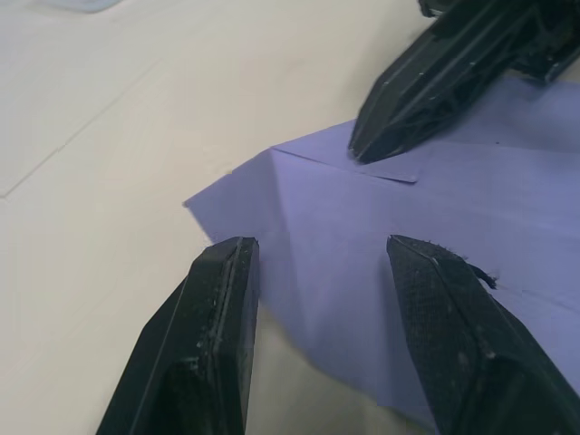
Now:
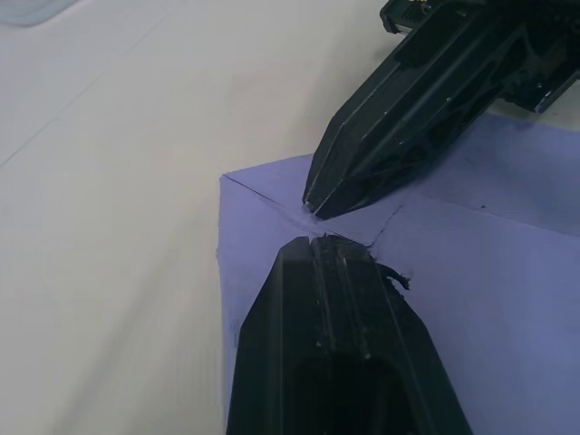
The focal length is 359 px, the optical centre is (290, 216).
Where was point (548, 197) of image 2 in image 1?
[552, 150]
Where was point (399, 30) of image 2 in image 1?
[432, 14]
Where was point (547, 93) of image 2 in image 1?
[556, 64]
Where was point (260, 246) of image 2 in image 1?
[311, 182]
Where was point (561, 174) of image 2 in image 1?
[565, 132]
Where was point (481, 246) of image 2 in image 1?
[493, 185]
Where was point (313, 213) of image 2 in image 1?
[356, 157]
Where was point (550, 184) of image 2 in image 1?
[555, 140]
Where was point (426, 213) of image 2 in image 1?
[449, 160]
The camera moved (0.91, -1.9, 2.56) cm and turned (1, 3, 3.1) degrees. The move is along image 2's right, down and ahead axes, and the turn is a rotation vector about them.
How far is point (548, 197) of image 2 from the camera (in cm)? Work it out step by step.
Match in image 1: (552, 150)
Lens distortion: small
With the camera's turn undone = (552, 150) rotated by (-1, -3, -3.1) degrees = (520, 146)
Disparity in y = 146 − 197 = -51 px
Pixels from centre = 146 − 216 = -70 px
Depth = (focal length × move down − pixels from centre × move ahead) ÷ disparity = (359 × (-1.9) − (-70) × 2.56) ÷ (-51) = (-682.1 − (-179.2)) ÷ (-51) = -502.9 ÷ (-51) = 9.9 cm
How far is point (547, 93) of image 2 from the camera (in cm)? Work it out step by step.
Match in image 1: (556, 64)
Lens distortion: small
With the camera's turn undone = (556, 64) rotated by (-1, -3, -3.1) degrees = (518, 64)
Disparity in x = 518 − 547 = -29 px
Pixels from centre = 518 − 290 = 228 px
Depth = (focal length × move right − pixels from centre × move ahead) ÷ disparity = (359 × 0.91 − 228 × 2.56) ÷ (-29) = (326.69 − 583.68) ÷ (-29) = -256.99 ÷ (-29) = 8.9 cm
